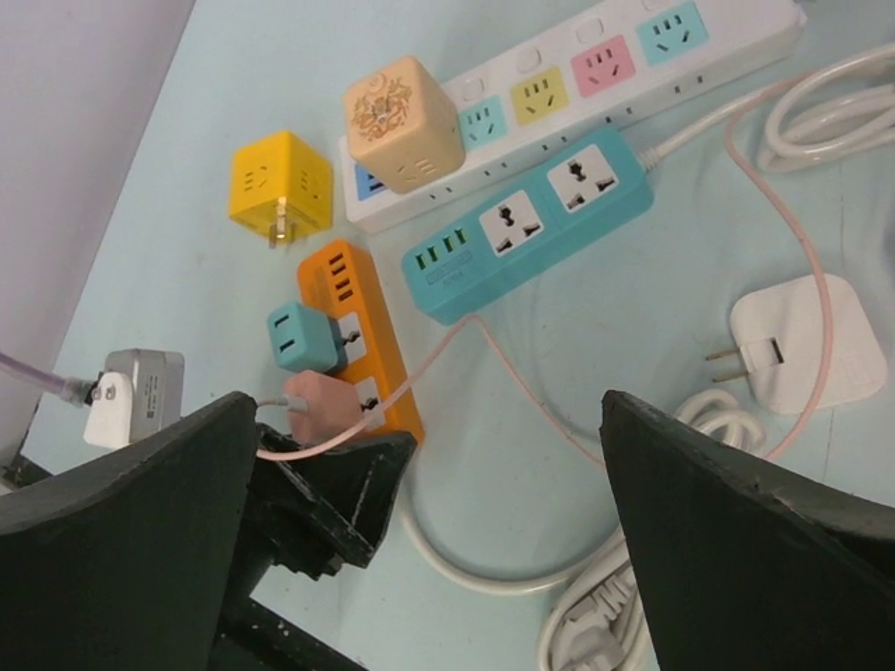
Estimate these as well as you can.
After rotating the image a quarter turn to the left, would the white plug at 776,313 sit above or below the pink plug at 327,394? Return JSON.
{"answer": "above"}
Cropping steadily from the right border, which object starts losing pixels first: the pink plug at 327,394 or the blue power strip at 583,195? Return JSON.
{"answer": "the blue power strip"}
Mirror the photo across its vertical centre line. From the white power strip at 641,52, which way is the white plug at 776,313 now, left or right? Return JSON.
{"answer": "left"}
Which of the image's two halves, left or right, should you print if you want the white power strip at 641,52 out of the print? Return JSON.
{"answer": "left"}
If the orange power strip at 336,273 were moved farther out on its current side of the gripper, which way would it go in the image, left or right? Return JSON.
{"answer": "left"}
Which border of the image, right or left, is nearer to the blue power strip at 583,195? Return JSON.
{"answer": "right"}
